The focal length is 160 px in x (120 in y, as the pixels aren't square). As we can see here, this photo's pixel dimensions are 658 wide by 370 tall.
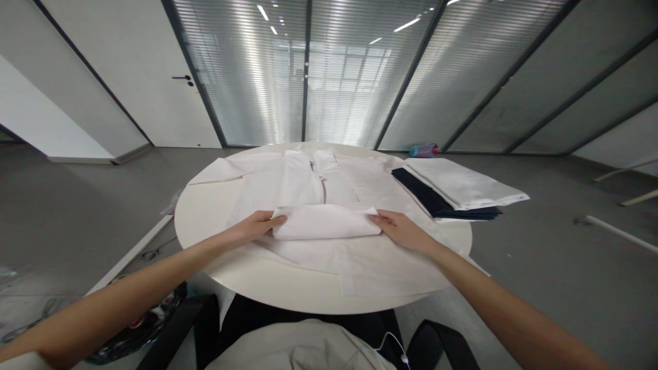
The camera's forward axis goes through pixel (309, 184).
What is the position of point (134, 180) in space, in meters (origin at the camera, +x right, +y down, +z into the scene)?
(-2.030, -0.067, 1.882)

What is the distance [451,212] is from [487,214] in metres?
0.09

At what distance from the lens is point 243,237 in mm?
261

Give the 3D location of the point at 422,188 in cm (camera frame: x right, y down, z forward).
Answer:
(29.5, 1.2, 42.8)

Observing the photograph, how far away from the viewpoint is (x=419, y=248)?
0.28 meters

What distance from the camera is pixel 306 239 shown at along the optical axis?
32.0cm

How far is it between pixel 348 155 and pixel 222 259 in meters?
0.59

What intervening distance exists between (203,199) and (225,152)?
7.363 ft

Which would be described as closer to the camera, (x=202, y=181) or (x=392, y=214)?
(x=392, y=214)

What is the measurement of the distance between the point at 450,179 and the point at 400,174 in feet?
0.42

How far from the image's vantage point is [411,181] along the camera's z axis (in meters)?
0.46

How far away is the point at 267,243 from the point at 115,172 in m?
2.83

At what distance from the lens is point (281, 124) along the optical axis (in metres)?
5.31

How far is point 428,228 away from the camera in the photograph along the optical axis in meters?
0.37

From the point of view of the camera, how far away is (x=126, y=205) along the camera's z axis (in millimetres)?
1684

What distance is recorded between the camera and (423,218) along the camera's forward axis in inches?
15.80

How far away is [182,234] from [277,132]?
5.52 m

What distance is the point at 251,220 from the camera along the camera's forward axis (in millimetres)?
292

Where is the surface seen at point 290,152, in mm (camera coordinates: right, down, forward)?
(-74, -166, 623)
